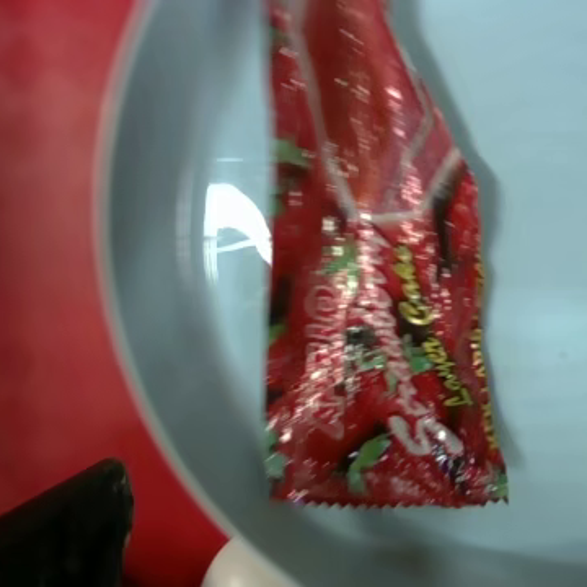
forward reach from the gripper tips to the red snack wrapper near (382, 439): 2 centimetres.
